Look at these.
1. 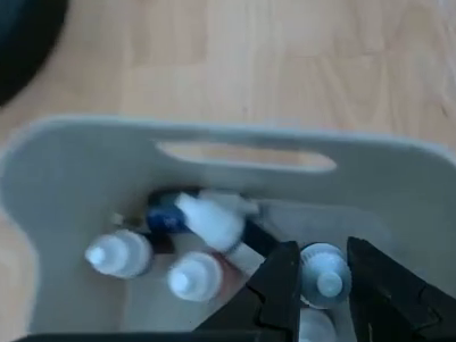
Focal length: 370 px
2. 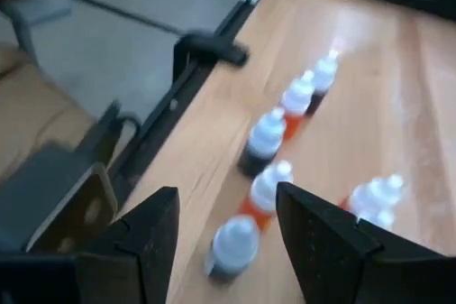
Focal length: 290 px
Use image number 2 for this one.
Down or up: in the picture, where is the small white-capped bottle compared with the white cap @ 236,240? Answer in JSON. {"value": "up"}
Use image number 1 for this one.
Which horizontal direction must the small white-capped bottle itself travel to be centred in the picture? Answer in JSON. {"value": "right"}
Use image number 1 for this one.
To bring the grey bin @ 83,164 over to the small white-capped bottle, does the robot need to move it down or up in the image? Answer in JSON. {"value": "down"}
